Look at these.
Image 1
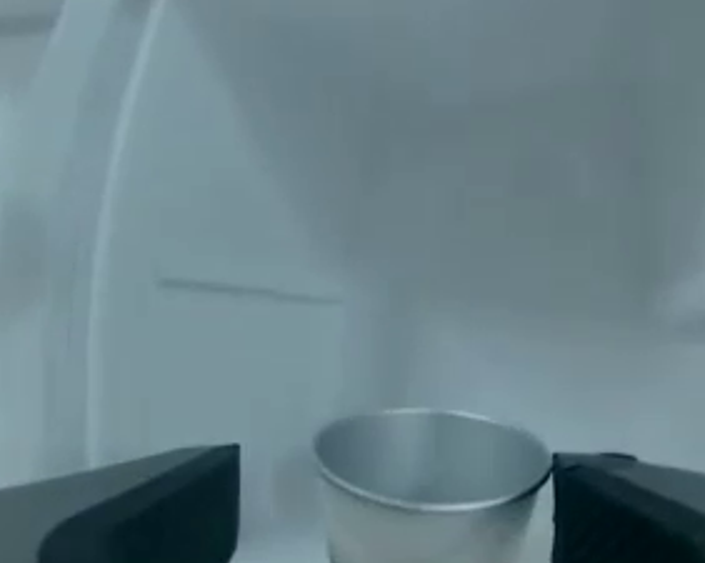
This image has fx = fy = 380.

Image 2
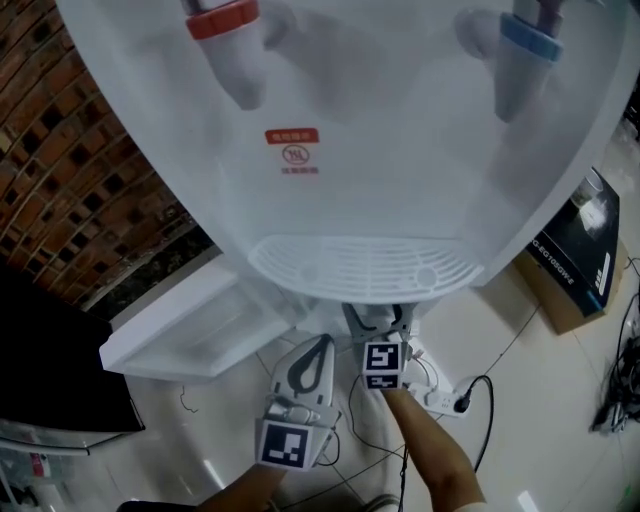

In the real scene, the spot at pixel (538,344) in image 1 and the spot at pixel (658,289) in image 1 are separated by 7.6cm, point to point.
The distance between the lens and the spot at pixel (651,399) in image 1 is 16.6cm.
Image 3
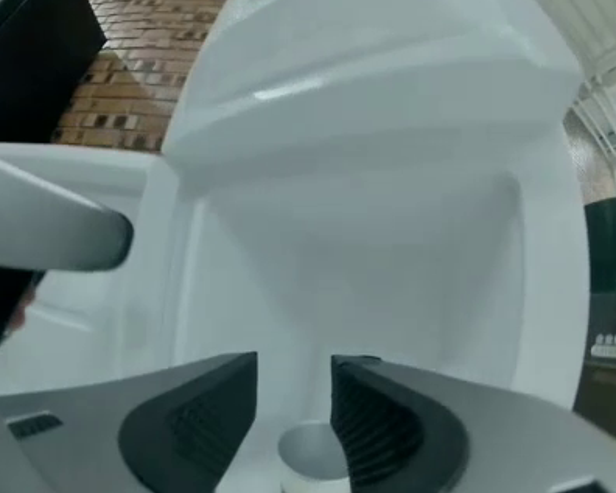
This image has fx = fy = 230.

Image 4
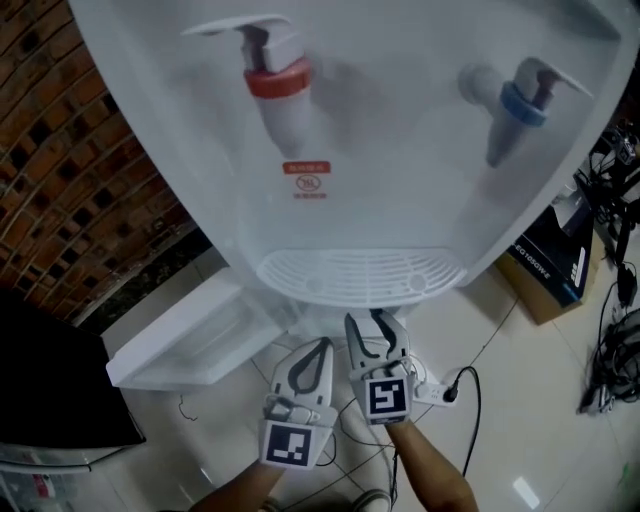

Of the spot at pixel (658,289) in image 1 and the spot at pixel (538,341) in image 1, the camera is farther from the spot at pixel (538,341) in image 1.
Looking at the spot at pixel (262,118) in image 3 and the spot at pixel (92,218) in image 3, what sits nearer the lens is the spot at pixel (92,218) in image 3.
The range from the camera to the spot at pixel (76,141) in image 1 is 14.1cm.
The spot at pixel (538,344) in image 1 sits 21.0cm from the camera.
